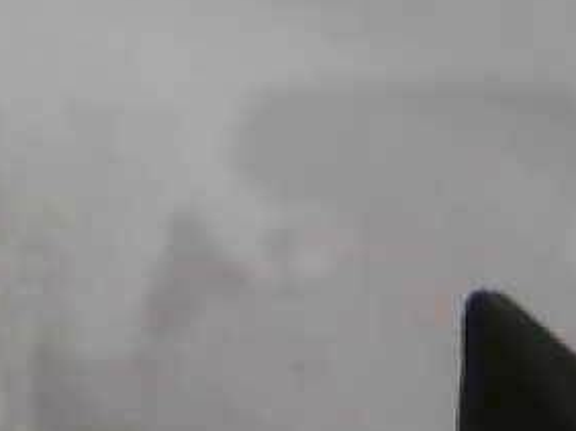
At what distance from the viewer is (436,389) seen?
230 millimetres

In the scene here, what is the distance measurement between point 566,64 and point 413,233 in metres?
0.050

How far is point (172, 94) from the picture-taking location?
0.241 m

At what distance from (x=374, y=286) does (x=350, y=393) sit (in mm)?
23

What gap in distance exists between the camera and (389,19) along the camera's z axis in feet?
0.777

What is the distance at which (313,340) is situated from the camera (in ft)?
0.768

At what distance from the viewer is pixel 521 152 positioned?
0.231 metres

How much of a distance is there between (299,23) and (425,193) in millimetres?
48

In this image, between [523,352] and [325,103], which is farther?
[325,103]

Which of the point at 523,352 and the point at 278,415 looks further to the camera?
the point at 278,415

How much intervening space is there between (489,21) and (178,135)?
7.5 cm

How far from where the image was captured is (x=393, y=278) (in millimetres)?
233

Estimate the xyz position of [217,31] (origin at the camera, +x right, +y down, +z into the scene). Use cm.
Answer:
(-1.6, -4.3, 24.1)

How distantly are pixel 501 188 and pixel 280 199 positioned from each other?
1.88 inches

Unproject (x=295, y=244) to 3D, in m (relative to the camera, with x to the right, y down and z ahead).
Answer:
(0.002, 0.006, 0.236)

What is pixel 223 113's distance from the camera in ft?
0.786

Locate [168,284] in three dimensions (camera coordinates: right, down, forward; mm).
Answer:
(-27, 16, 239)

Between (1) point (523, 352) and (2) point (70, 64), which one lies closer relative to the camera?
(1) point (523, 352)

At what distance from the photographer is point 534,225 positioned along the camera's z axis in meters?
0.230

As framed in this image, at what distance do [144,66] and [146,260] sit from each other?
1.79 inches

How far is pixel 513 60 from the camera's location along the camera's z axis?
0.233m
